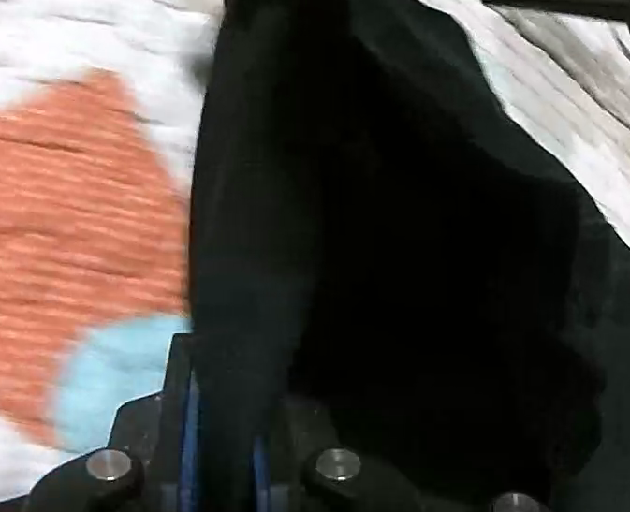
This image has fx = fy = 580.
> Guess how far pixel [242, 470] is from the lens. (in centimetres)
9.4
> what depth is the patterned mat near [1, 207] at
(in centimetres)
12.3
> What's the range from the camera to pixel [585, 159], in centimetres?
35.3
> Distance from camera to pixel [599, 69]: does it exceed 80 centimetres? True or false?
False
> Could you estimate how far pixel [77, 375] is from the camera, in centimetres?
12.2
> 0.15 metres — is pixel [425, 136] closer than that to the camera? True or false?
False
